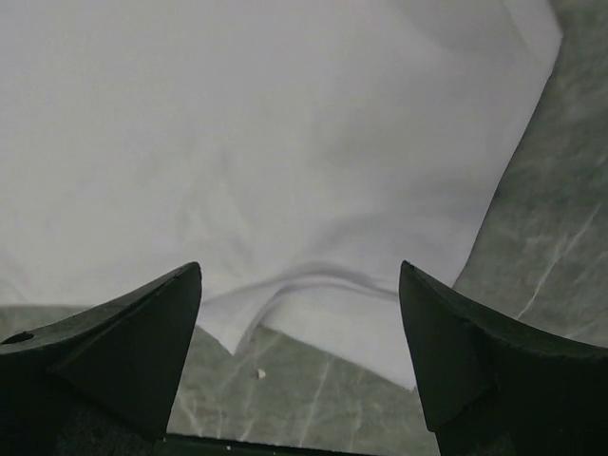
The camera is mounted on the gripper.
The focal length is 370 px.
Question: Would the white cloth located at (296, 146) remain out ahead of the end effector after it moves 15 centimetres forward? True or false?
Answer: false

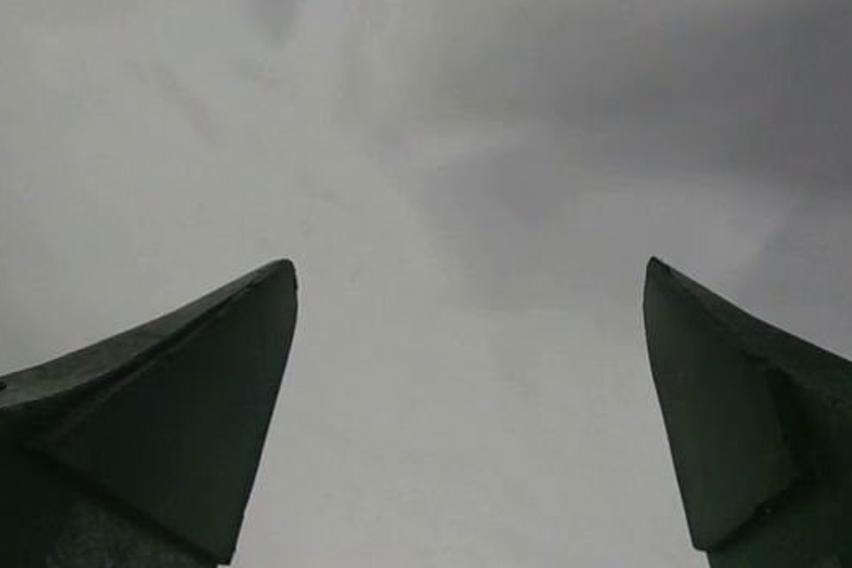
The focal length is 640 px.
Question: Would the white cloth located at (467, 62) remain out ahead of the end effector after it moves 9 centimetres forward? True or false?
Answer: false

